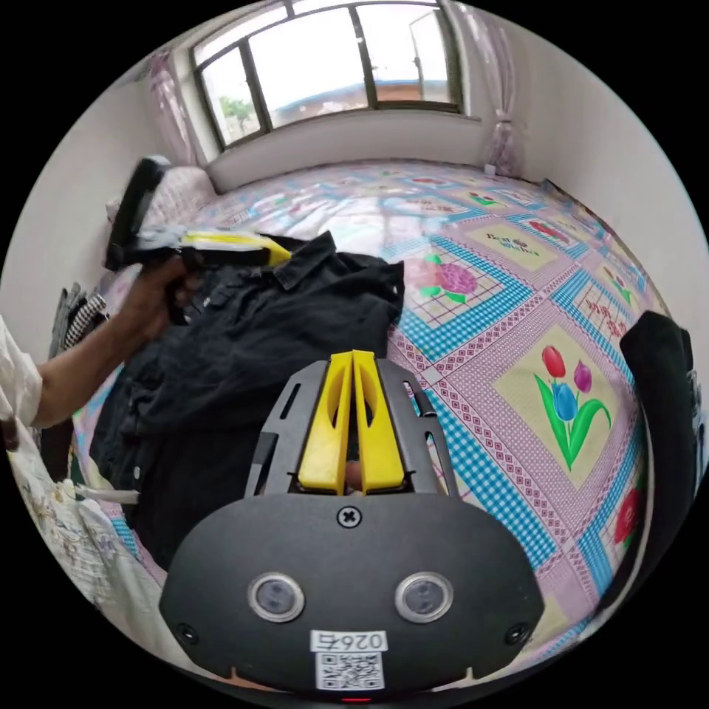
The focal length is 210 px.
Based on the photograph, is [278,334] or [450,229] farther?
[450,229]

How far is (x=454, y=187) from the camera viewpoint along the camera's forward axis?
0.694 m

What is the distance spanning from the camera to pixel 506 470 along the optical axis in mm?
185

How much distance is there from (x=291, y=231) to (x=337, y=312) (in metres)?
0.422

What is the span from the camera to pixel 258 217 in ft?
2.277

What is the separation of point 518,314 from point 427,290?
17.2cm

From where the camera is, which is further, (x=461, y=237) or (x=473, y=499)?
(x=461, y=237)

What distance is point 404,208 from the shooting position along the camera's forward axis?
0.559 metres

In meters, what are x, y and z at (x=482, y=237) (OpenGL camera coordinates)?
(0.343, 0.324, -0.437)

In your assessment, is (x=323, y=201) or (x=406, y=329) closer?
(x=406, y=329)

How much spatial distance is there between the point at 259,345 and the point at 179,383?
0.527ft

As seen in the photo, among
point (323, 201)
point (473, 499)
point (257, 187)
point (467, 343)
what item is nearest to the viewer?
point (473, 499)

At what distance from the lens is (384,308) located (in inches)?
11.49

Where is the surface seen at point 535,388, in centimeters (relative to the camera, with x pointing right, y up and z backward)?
(26.0, -4.1, -22.8)

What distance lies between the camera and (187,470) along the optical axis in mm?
211

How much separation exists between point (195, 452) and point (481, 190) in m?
1.336

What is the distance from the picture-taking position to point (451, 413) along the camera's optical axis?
23.3cm

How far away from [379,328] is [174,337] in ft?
1.359

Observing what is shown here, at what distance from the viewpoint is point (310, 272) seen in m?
0.380

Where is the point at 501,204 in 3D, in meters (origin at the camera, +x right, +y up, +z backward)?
(0.615, 0.642, -0.587)

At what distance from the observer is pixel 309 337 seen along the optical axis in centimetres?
29.4

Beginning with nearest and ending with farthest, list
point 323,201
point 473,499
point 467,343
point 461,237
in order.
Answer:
point 473,499, point 467,343, point 461,237, point 323,201

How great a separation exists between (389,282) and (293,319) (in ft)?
0.542
